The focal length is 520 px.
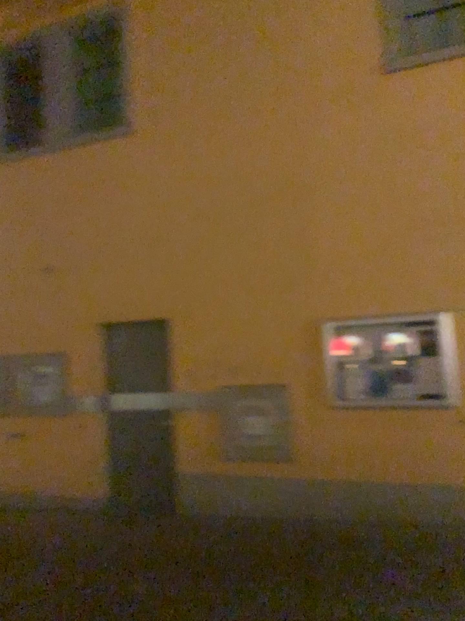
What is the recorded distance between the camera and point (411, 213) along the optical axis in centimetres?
466

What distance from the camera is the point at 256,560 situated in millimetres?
4012

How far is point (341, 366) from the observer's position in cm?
478

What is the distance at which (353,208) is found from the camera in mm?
4848

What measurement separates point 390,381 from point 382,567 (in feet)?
5.05

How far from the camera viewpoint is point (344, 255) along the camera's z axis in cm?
485

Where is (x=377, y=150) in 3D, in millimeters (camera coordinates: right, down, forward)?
(1347, -1409, 4824)

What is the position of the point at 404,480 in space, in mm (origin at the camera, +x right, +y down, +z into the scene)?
(1495, 1523, 4531)

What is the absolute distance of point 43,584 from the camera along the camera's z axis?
152 inches

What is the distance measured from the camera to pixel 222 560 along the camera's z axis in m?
4.07

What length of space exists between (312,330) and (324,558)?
192cm

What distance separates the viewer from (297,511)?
4863mm

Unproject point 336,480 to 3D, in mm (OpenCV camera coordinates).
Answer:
(956, 1602, 4766)

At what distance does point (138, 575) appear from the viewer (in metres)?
3.93

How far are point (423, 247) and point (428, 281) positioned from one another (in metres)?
0.30

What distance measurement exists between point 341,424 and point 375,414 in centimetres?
32
